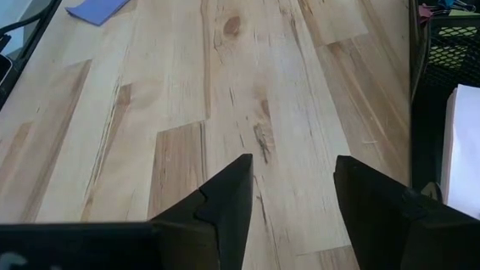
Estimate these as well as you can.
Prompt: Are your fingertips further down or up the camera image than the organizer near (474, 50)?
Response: The fingertips are further down in the camera image.

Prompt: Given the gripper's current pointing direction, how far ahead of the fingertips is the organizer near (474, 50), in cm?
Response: The organizer near (474, 50): 4 centimetres.

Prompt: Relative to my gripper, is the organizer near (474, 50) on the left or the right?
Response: From what I can see, right.

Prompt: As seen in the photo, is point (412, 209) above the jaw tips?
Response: No.

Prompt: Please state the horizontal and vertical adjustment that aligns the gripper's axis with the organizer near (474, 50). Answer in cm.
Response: Move the gripper 9 centimetres to the right and 4 centimetres up.

